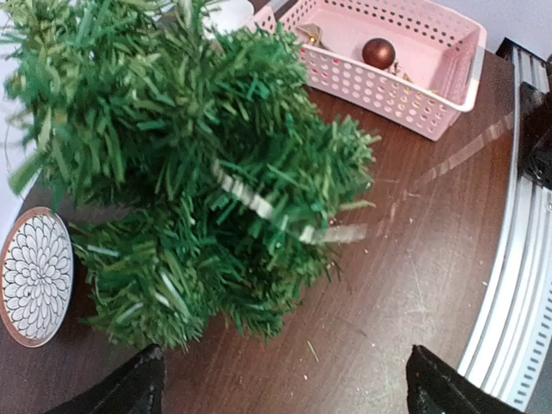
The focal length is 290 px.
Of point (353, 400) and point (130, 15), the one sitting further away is point (353, 400).
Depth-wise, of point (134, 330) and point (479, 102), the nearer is point (134, 330).
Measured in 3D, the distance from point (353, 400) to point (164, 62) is 322 millimeters.
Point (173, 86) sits 81 millimeters from the camera.
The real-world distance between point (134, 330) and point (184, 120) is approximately 78 millimeters.
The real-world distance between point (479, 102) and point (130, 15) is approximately 453 millimeters.
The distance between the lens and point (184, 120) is 85 millimeters.
